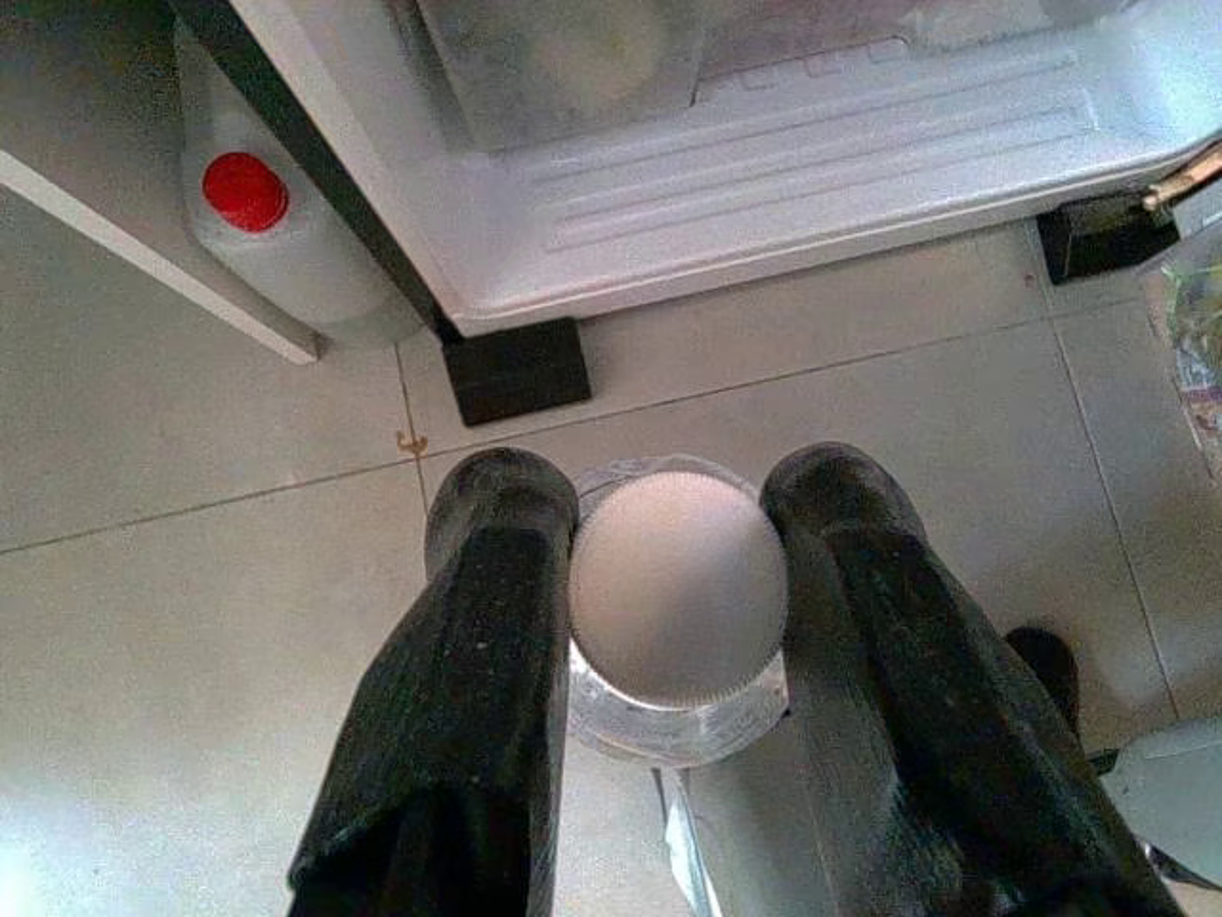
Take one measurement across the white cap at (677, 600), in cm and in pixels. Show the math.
Physical size ≈ 2.6 cm
Opposite edges: (677, 472), (677, 705)
Size in pixels = 705 − 472 = 233 px
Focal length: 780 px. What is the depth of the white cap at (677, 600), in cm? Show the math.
Depth = focal length × physical size / size in pixels = 780 × 2.6 / 233 = 8.7 cm
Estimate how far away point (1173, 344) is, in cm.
66.9
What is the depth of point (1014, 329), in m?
0.682
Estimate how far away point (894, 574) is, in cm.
7.1
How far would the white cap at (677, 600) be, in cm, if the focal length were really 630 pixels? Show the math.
Depth = focal length × physical size / size in pixels = 630 × 2.6 / 233 = 7.0 cm
